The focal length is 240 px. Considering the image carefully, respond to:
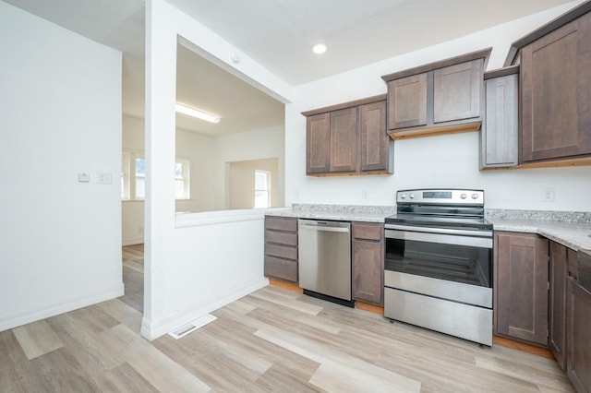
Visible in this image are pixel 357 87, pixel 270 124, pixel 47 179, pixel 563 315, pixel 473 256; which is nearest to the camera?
pixel 563 315

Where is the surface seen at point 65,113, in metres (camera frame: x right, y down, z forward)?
(-2.33, -0.83, 2.39)

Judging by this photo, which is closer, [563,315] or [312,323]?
[563,315]

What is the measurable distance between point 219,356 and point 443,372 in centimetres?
154

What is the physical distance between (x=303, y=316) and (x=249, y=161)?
5.83 m

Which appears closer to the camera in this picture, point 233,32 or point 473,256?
point 473,256

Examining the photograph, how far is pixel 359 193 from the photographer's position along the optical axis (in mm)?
3051

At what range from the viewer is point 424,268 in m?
2.04

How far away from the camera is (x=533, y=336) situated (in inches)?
65.7

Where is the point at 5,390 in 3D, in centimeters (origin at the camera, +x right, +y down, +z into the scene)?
(-171, 115, 139)

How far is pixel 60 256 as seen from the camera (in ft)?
7.70

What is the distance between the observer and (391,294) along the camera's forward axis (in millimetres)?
2168

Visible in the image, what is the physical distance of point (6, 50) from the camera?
2074mm

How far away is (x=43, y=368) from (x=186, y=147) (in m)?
5.53

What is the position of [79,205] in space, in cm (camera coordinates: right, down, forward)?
(-226, 9, 248)

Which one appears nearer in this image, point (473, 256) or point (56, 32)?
point (473, 256)

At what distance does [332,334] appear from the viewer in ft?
6.55

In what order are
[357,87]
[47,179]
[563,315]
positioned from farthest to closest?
[357,87] → [47,179] → [563,315]

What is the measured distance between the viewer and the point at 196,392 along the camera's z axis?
54.6 inches

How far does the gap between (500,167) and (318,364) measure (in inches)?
87.5

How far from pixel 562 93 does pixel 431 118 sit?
83cm

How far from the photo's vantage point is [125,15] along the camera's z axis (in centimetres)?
220

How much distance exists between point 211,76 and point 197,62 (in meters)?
0.35
